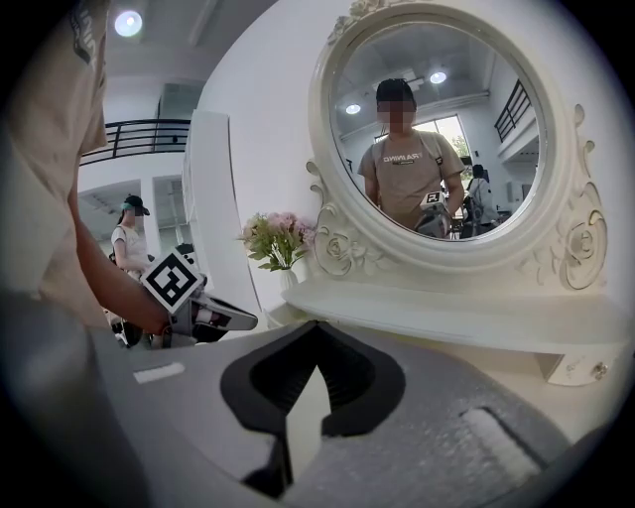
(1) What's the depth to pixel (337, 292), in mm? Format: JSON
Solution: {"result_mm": 340}
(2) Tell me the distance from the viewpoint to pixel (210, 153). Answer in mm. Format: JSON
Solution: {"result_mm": 706}
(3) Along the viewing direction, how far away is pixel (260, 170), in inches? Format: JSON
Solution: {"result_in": 23.2}
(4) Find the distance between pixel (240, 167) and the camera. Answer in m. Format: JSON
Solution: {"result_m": 0.725}
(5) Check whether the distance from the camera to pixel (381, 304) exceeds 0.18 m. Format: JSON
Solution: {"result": true}
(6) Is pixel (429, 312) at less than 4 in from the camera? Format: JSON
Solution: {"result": false}
